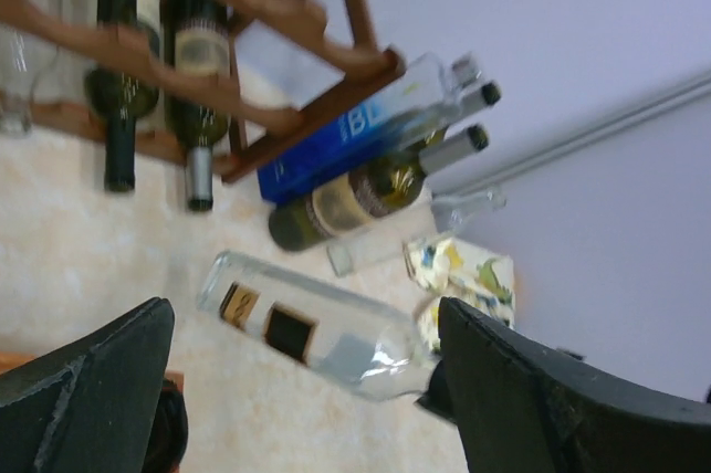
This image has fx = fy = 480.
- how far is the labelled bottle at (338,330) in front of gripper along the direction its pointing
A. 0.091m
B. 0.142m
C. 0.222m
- A
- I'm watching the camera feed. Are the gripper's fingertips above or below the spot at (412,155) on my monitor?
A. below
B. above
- A
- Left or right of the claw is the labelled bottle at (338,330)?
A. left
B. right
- B
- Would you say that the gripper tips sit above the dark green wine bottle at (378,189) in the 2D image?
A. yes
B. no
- B
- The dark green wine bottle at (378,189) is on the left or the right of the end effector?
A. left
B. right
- B
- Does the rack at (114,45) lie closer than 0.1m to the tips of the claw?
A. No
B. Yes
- A
